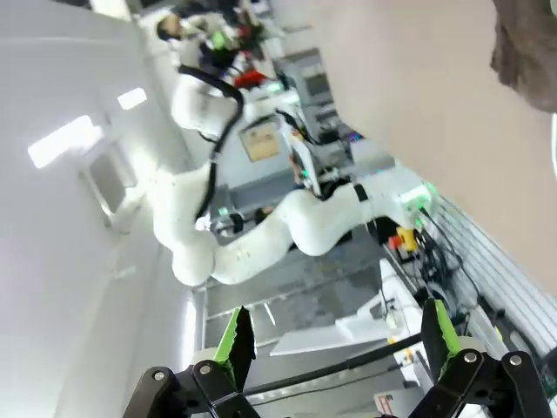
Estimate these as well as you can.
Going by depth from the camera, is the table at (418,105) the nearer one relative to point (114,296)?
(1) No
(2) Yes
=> 2
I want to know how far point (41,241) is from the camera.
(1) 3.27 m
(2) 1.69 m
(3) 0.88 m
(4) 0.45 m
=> 2
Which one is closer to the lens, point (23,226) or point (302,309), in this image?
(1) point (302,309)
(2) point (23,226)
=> 2
